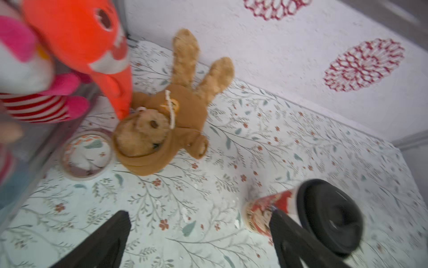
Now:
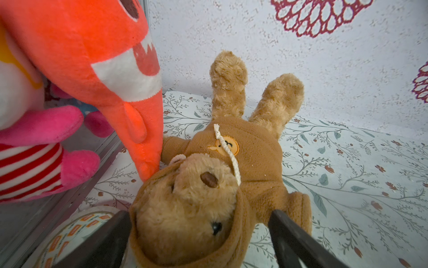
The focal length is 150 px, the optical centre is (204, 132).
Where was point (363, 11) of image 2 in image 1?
[303, 8]
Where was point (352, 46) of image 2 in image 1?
[291, 35]
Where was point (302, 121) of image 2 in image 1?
[246, 88]
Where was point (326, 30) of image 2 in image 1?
[275, 16]
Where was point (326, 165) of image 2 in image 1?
[244, 122]
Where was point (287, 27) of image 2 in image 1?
[247, 5]
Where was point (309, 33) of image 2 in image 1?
[263, 15]
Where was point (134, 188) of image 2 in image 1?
[113, 123]
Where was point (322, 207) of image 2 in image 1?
[229, 145]
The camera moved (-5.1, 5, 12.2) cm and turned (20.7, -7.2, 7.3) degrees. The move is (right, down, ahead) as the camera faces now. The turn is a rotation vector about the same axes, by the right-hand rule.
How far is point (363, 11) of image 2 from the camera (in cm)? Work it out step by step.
In image 1: (303, 8)
Lens distortion: small, but non-square pixels can throw off triangulation
Estimated depth ≈ 29.6 cm
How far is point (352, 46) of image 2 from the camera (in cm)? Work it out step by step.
In image 1: (291, 35)
Lens distortion: small, but non-square pixels can throw off triangulation
Estimated depth ≈ 32.9 cm
